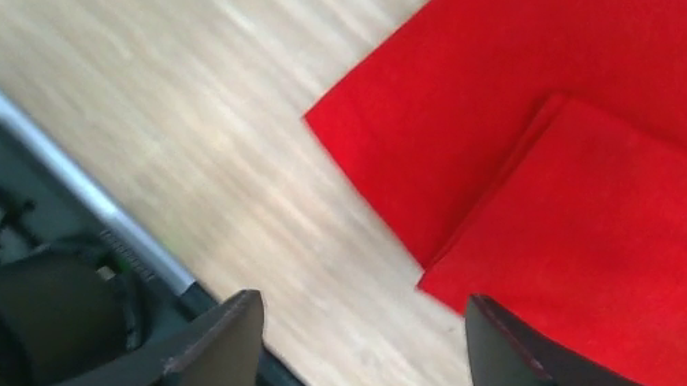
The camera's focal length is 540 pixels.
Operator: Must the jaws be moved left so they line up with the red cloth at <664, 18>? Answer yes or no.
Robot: No.
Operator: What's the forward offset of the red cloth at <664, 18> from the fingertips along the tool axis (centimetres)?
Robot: 7.8cm from the fingertips.
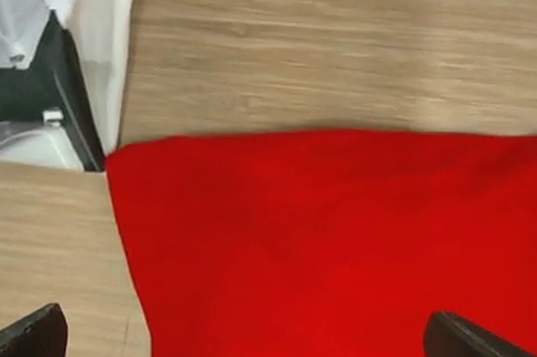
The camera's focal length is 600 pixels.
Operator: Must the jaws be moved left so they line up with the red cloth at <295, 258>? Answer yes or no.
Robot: No.
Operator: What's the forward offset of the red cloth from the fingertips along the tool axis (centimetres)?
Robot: 11.3cm from the fingertips.
